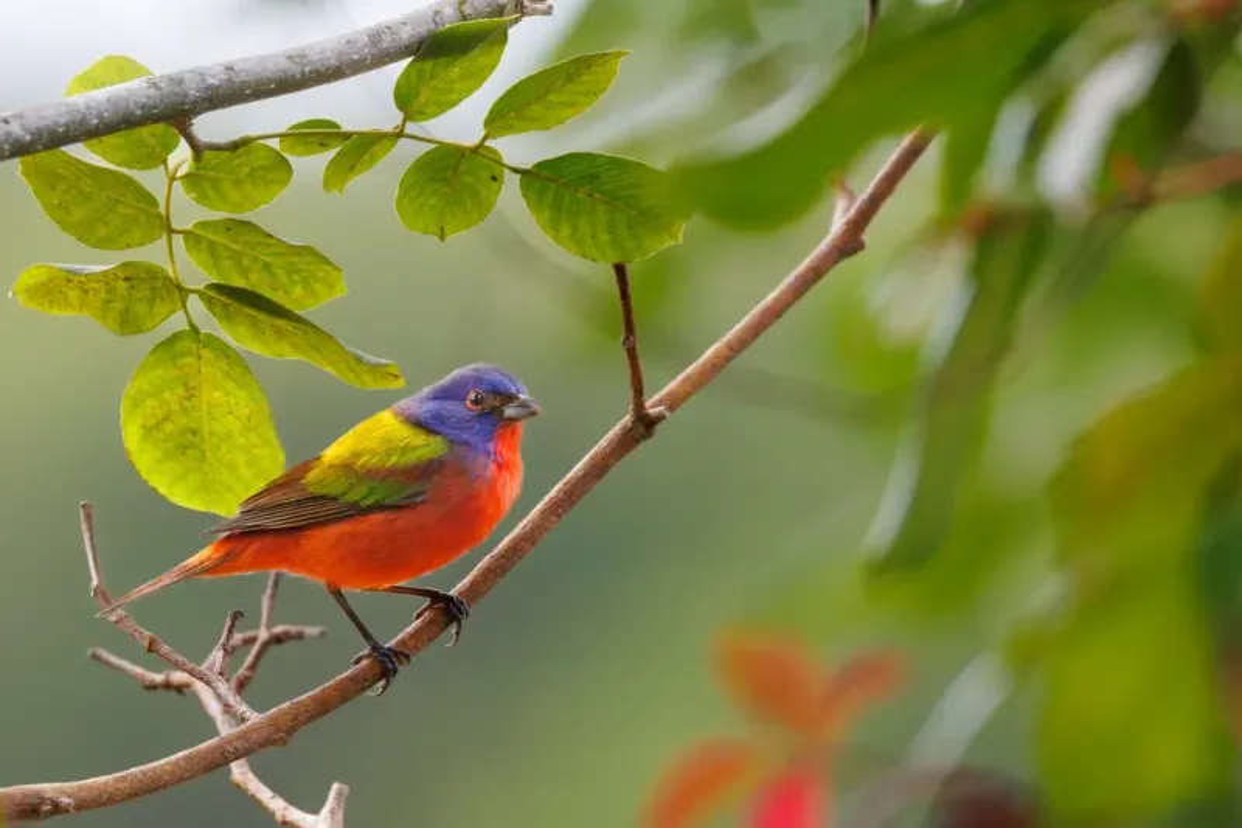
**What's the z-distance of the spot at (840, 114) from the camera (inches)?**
9.6

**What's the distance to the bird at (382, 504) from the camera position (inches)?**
24.2

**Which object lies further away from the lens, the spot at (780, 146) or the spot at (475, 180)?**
spot at (475, 180)

